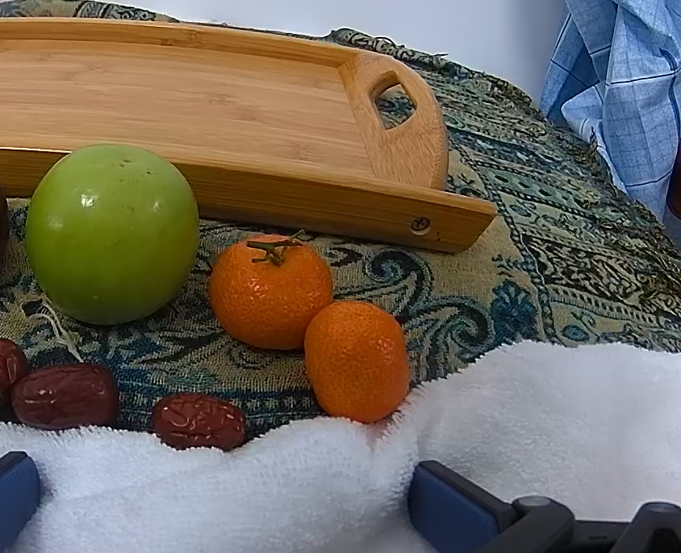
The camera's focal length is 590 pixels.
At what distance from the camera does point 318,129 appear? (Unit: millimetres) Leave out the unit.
317
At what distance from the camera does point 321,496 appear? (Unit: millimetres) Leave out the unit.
129
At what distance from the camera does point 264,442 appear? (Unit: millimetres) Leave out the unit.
147
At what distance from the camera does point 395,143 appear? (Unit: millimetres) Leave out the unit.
293
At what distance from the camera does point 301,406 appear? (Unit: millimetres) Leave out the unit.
177
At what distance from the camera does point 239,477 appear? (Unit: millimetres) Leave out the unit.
126
